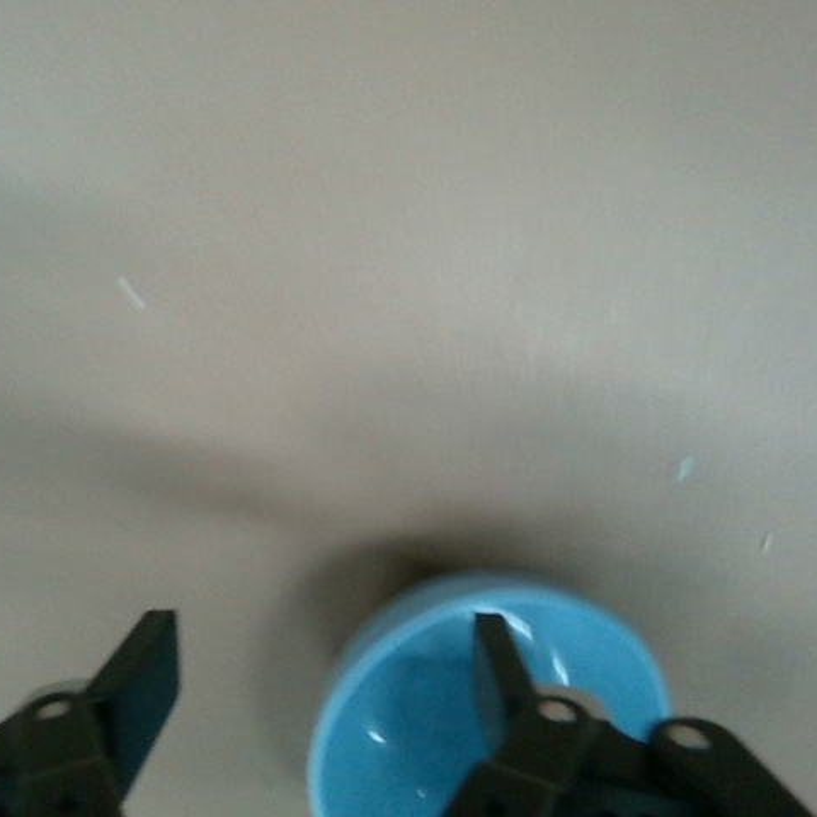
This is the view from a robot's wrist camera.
How much up-down offset separates the blue bowl near (412, 715) from the TCP's approach line in the tool frame? Measure in cm. -> 6.8 cm down
Side offset from my fingertips to the blue bowl near (412, 715)? Measure in cm. -> 3.0 cm to the right
how much further does the gripper need to advance to be level with the blue bowl near (412, 715)
Measure in cm. -> 9.6 cm
